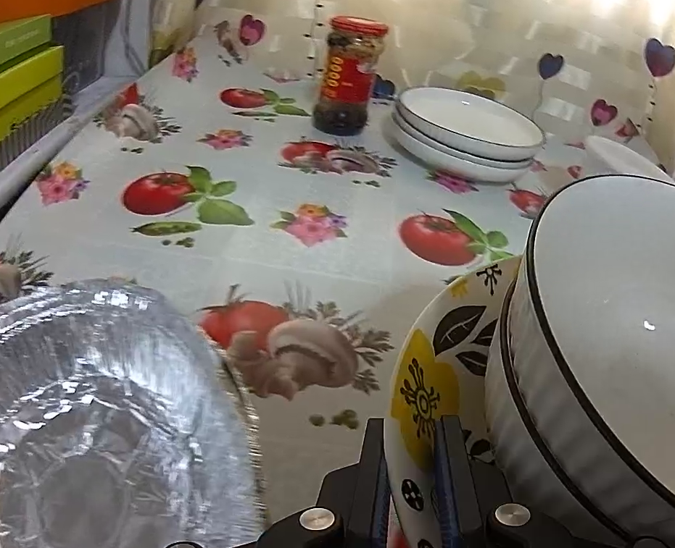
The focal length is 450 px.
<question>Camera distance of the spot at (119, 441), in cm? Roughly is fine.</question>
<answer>18 cm</answer>
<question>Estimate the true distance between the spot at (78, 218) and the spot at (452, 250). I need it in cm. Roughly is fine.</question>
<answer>32 cm</answer>
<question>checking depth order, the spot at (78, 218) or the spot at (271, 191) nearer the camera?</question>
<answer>The spot at (78, 218)</answer>
